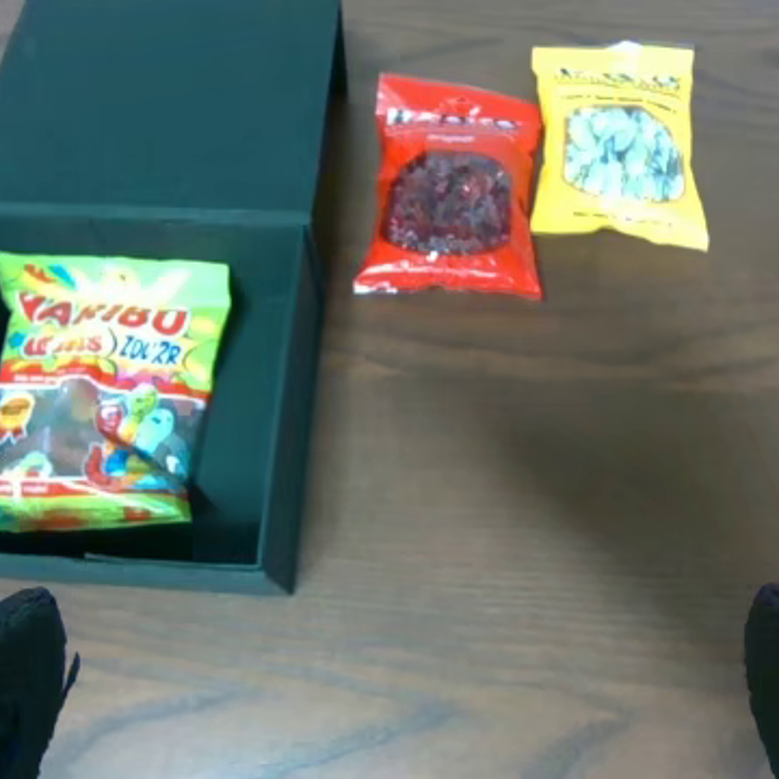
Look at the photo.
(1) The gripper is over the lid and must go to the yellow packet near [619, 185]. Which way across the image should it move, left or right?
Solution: right
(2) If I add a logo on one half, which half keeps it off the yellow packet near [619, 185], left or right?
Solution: left
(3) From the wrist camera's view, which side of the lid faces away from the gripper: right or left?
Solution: left
